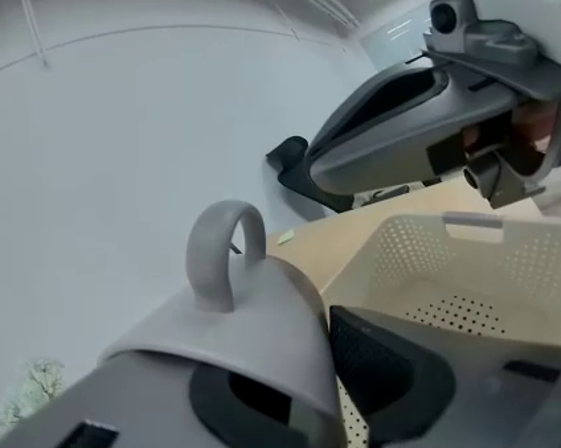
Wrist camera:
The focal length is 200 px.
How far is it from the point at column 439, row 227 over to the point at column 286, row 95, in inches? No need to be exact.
~68 in

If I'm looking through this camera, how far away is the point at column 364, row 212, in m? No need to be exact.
~0.62 m

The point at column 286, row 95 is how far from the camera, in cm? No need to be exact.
~153 cm

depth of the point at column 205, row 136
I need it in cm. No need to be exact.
~100 cm

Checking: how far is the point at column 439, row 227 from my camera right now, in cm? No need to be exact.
~23 cm

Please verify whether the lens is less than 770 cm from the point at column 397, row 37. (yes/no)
yes

